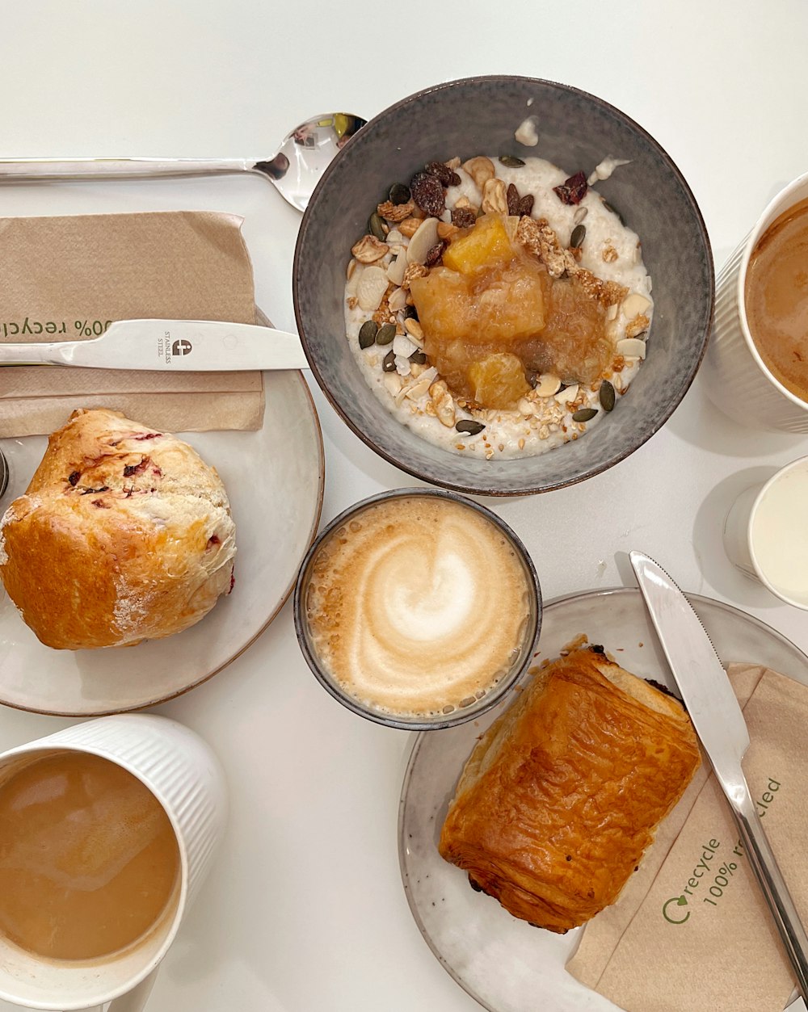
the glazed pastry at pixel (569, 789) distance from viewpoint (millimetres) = 402
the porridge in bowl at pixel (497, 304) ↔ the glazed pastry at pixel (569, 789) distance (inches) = 7.7
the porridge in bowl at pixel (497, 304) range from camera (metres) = 0.379
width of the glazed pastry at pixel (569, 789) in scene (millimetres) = 80
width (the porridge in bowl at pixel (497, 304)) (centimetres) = 12.0
